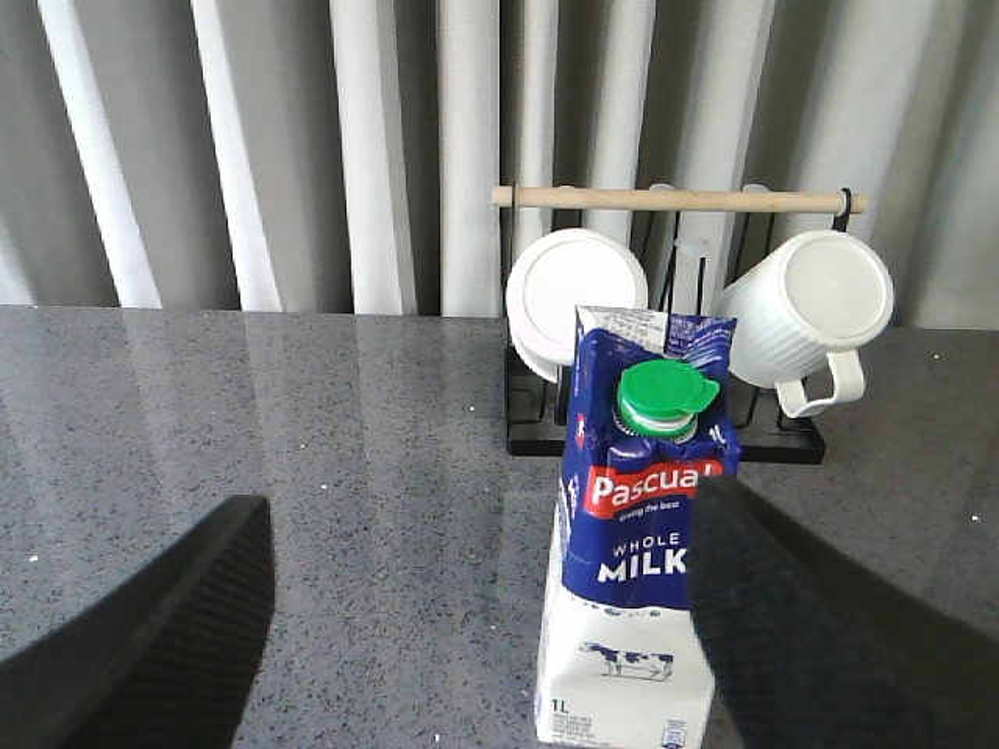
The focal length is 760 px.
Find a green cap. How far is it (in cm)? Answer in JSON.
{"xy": [661, 394], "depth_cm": 27.5}
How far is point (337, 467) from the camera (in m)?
0.532
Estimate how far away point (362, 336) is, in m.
0.684
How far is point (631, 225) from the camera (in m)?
0.640
